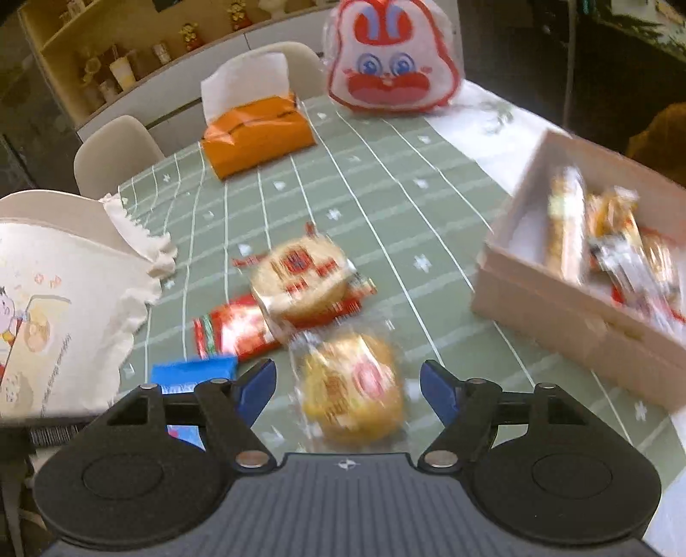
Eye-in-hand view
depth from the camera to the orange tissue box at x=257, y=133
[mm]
397 mm.
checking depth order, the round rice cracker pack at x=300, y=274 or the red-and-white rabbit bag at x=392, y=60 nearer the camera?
The round rice cracker pack.
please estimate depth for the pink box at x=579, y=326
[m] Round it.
0.16 m.
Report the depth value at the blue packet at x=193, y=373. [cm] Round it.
23 cm.
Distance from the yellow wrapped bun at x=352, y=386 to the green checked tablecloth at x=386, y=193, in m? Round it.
0.22 m.
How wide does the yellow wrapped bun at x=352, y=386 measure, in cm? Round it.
6 cm.
